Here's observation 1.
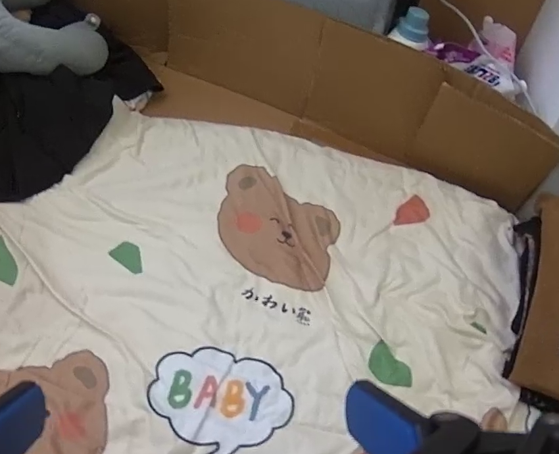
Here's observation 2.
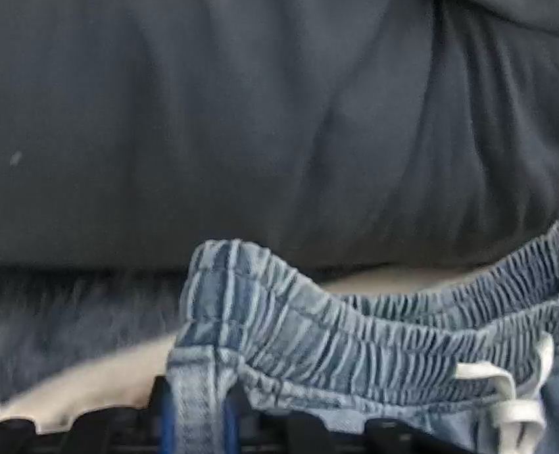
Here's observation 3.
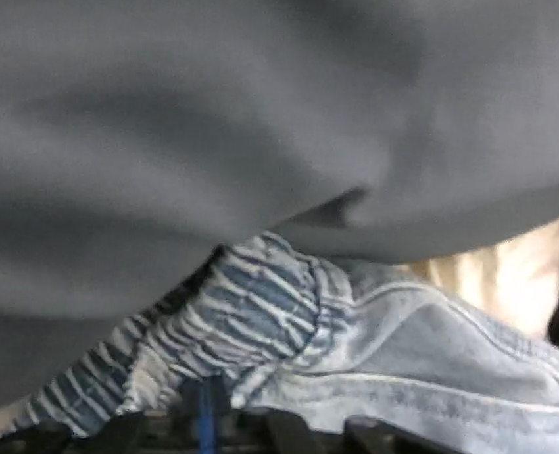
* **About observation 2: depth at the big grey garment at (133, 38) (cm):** 14.8
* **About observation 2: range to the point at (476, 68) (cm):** 22.5
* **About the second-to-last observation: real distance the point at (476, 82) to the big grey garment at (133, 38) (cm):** 17.1
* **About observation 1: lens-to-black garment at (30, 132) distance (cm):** 67.6
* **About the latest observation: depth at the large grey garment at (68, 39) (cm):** 6.3
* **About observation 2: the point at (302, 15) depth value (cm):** 16.6
